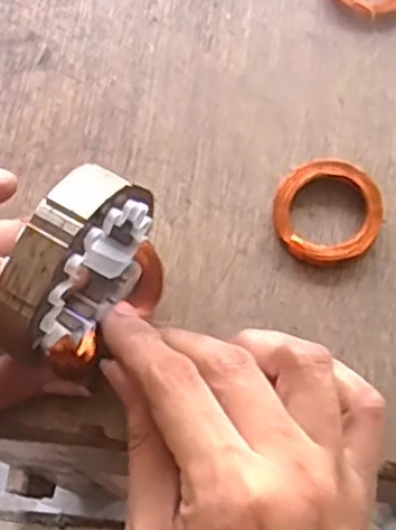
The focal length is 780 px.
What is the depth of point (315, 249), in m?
0.317
